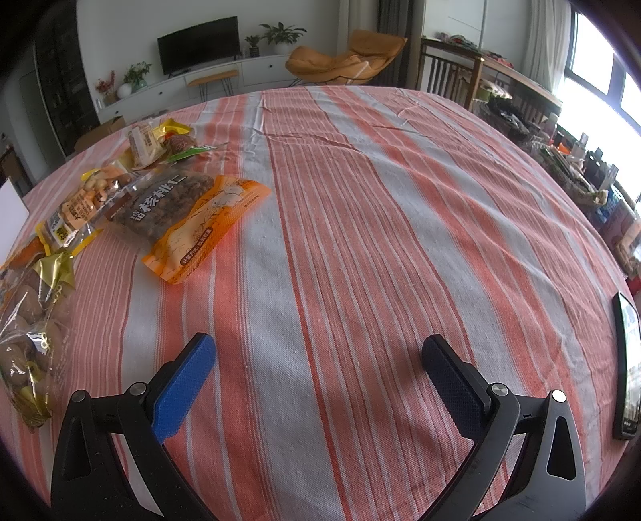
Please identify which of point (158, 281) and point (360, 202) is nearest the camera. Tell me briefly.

Point (158, 281) is closest.

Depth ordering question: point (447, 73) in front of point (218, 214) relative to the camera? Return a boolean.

false

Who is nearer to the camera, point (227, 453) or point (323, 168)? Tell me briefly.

Should be point (227, 453).

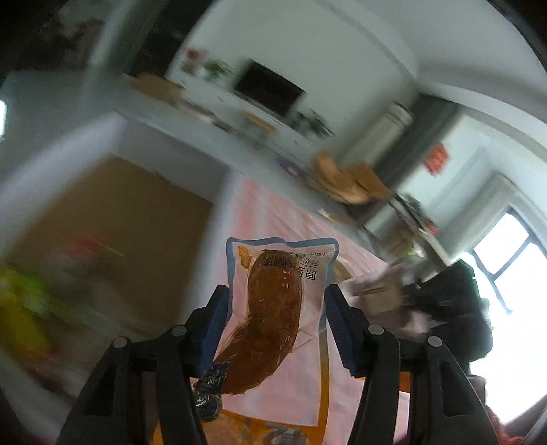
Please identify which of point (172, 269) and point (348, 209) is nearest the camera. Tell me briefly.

Point (172, 269) is closest.

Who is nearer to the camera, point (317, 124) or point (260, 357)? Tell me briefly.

Should be point (260, 357).

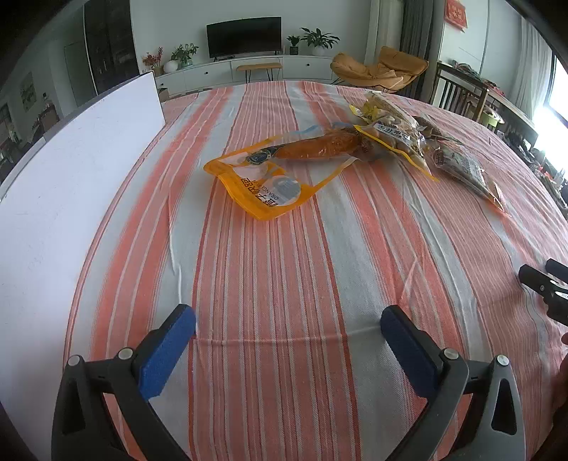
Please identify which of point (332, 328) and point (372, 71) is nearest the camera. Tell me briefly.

Point (332, 328) is closest.

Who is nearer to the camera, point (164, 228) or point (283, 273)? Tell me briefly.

Should be point (283, 273).

